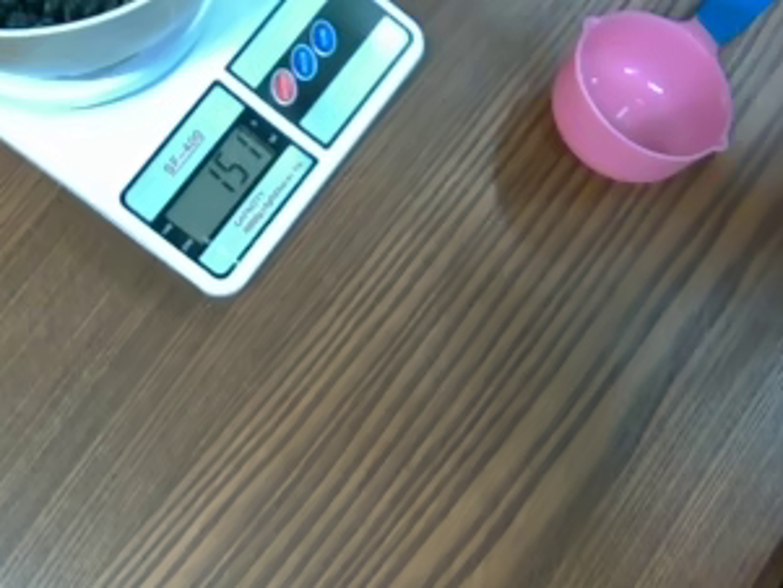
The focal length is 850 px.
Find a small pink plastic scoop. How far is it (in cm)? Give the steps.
Location: (638, 100)
Opposite edges: (664, 18), (720, 150)
Apparent span = sqrt((720 - 664)^2 + (150 - 18)^2) = 143 px
True span: about 6.1 cm
Distance = focal length * true span / apparent span = 850 * 6.1 / 143 = 36.3 cm
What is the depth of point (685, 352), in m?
0.370
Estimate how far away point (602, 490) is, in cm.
35.9
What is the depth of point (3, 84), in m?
0.326
